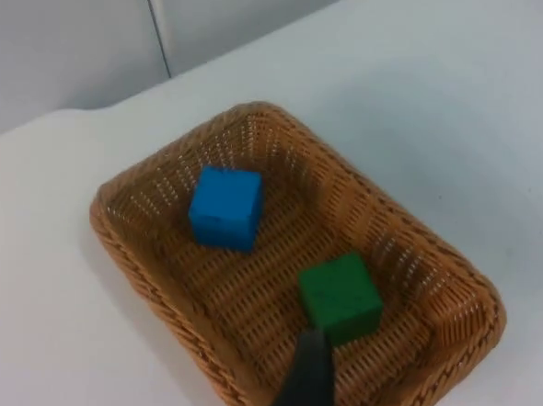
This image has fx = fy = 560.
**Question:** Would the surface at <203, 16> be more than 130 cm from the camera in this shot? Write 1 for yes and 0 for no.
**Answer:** 0

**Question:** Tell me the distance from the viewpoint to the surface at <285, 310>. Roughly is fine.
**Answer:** ~46 cm

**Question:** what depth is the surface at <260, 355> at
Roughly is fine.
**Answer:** ~44 cm

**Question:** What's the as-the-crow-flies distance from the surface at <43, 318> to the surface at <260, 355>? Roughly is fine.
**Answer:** ~19 cm

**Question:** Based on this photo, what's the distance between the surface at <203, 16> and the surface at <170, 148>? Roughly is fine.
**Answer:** ~22 cm

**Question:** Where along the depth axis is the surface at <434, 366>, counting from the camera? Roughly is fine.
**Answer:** ~39 cm

